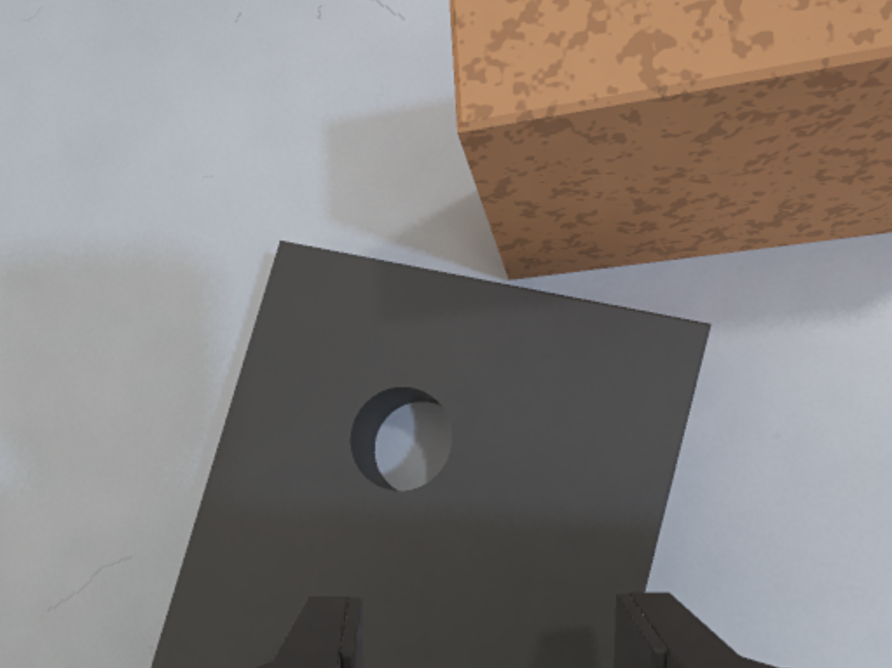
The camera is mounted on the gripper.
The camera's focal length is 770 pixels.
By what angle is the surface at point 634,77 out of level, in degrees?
0
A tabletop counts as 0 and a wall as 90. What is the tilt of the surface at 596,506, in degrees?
0
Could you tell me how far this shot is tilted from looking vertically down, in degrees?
19
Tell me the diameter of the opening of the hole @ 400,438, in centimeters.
1.8
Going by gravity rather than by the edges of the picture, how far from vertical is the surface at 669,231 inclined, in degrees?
0
